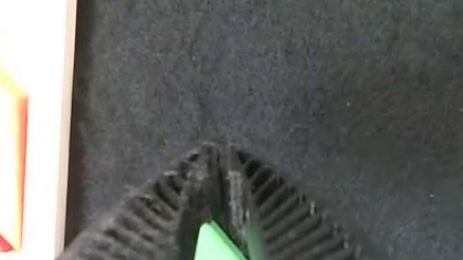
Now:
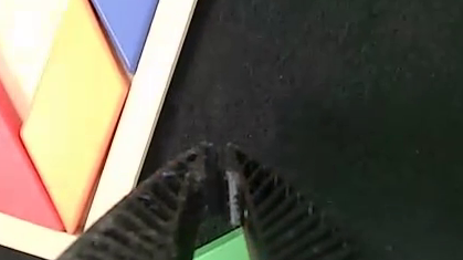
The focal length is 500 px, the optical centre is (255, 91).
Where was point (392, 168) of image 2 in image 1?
[327, 126]
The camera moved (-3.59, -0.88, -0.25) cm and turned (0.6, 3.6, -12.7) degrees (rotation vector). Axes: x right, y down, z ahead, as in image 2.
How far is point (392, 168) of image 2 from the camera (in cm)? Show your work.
In image 1: (327, 126)
Lens distortion: small
With the camera's turn undone = (327, 126) rotated by (-0.6, -3.6, 12.7) degrees = (286, 142)
Parallax in x = 286 − 392 = -106 px
Pixels from centre = 286 − 255 = 31 px
Depth = (focal length × move right − pixels from centre × move ahead) / parallax = (500 × (-3.59) − 31 × (-0.25)) / (-106) = (-1795 − (-7.75)) / (-106) = -1787.25 / (-106) = 16.9 cm
